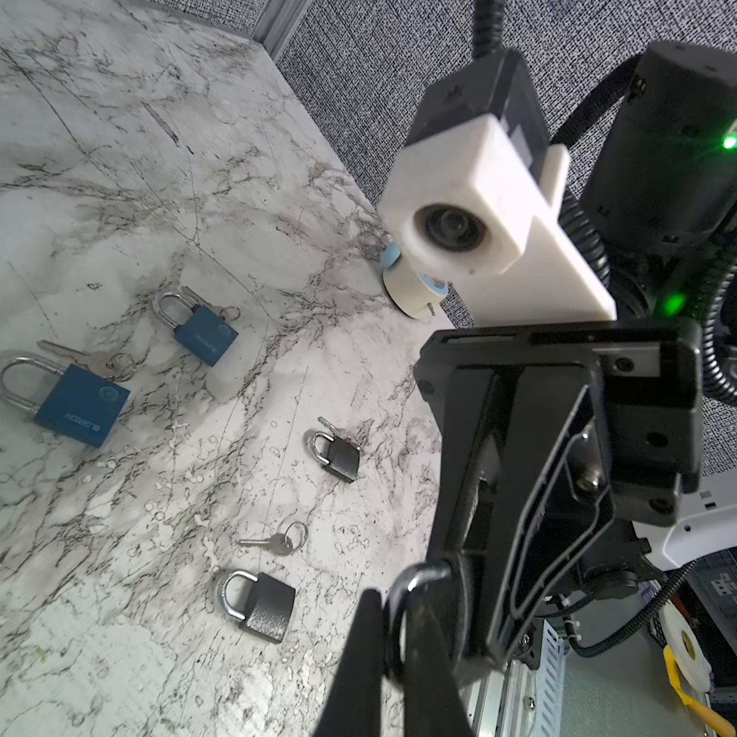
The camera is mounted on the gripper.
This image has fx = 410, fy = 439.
A point further along the ray from the marble past the black padlock located at 267,607 lies on which side of the black padlock located at 267,607, right or left?
Answer: right
After swapping the black padlock located at 267,607 with the silver key located at 107,364, is the silver key located at 107,364 on the left or right side of the black padlock located at 267,607, as seen by the camera?
Answer: right
In image coordinates where y increases downward, which object has the bigger y value: the black padlock located at 267,607 or the silver key located at 107,364?
Answer: the black padlock
From the camera's perspective, should a hand pushing the blue padlock located at 82,405 sideways away from the gripper start on its right or left side?
Answer: right
